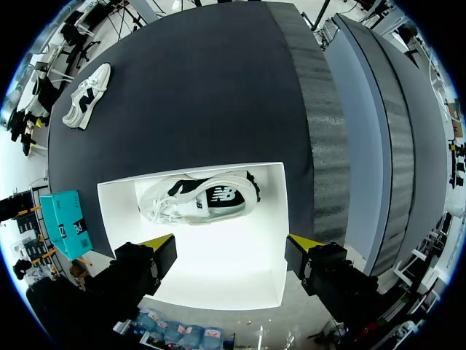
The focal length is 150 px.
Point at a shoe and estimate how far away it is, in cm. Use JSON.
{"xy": [182, 198], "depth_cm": 29.2}
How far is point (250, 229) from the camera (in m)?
0.36
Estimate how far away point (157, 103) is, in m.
0.36
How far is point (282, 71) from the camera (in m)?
0.32
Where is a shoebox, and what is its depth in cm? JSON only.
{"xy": [228, 266], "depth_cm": 37.9}
